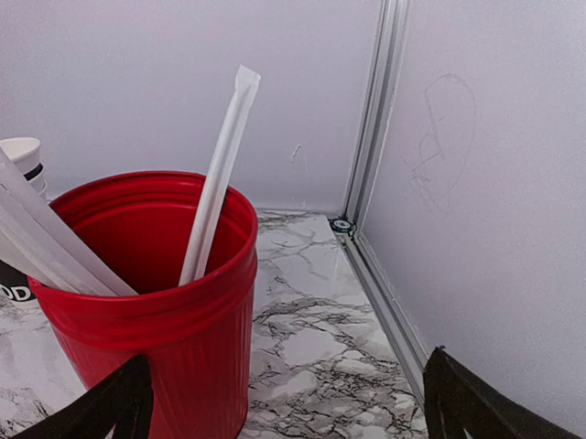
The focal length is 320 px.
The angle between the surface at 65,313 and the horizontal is 89 deg.
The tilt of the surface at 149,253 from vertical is 6 deg.
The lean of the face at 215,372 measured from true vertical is 2 deg.
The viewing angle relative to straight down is 62 deg.
